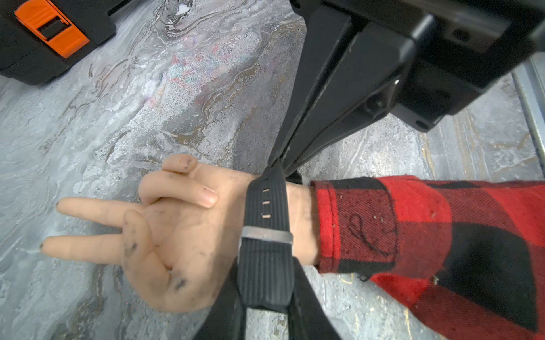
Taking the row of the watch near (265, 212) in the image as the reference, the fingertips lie below it.
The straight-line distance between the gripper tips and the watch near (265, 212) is 28 millimeters.
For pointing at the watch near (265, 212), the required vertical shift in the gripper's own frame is up.
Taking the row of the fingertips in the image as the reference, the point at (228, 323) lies below it.
